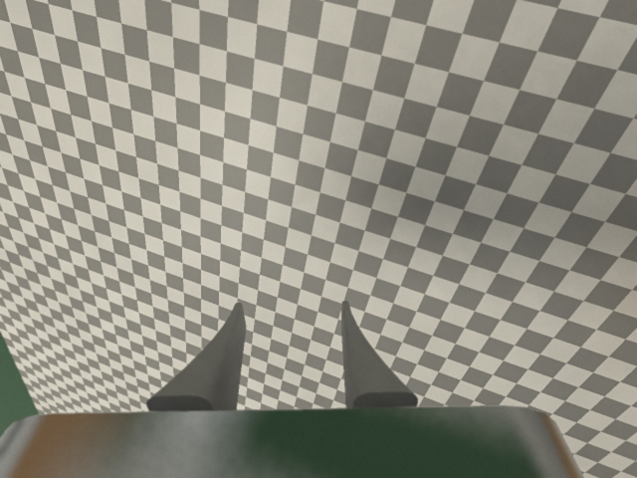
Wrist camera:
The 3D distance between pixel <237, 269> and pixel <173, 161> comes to 2.7 inches.
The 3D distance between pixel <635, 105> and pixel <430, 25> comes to 2.9 inches.
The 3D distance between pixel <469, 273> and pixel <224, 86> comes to 5.5 inches.
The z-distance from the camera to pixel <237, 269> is 8.9 inches.
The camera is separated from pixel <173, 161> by 7.8 inches.
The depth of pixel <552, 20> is 4.9 inches.
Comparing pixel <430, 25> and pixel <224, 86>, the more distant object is pixel <224, 86>.
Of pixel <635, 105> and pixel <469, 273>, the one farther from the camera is pixel <469, 273>.
